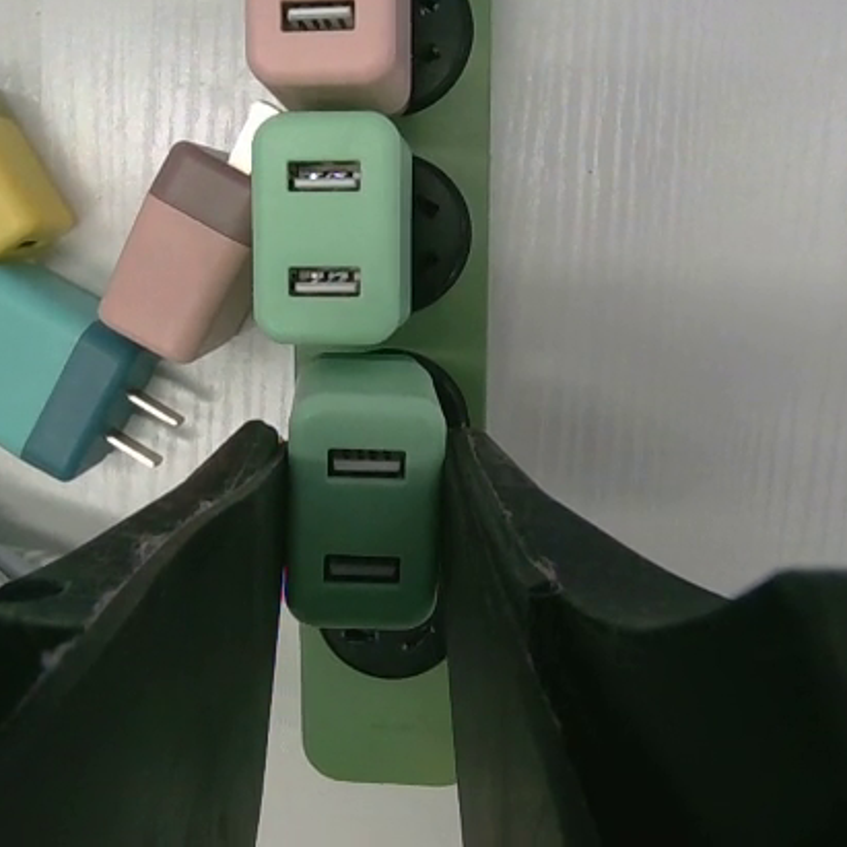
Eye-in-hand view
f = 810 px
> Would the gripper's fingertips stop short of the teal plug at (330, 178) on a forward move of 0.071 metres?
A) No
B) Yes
A) No
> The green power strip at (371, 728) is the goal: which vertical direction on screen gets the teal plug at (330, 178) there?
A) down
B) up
A) down
